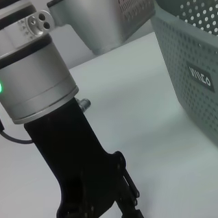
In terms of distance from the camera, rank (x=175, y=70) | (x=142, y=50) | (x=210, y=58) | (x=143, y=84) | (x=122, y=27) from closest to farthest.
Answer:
(x=122, y=27) < (x=210, y=58) < (x=175, y=70) < (x=143, y=84) < (x=142, y=50)

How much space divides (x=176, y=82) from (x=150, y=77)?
17.1 cm

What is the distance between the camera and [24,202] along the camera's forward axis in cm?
52.2

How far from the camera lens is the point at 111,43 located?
302mm

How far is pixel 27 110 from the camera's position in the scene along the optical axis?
0.305 meters

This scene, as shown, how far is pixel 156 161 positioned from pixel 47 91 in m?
0.222

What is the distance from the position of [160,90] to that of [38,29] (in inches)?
13.99

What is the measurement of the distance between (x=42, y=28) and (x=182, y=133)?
0.884ft

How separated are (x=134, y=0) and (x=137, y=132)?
26.4 centimetres

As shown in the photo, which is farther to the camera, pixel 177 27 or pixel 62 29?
pixel 62 29

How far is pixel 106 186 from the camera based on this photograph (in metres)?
0.339

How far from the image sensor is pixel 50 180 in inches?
21.26

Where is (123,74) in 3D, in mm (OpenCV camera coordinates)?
(26, -59, 727)

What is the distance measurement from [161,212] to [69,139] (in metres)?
0.153

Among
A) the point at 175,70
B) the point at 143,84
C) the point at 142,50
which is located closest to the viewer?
the point at 175,70

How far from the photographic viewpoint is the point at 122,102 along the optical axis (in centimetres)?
64.3

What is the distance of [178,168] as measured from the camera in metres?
0.463

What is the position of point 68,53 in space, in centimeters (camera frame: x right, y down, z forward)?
(-8.1, -11.2, 85.8)

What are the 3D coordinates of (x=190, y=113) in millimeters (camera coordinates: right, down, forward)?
(101, 5, 509)

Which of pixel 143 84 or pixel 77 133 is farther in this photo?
pixel 143 84

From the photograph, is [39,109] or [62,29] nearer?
[39,109]

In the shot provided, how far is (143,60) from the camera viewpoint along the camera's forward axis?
749 mm

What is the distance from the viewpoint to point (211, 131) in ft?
1.481
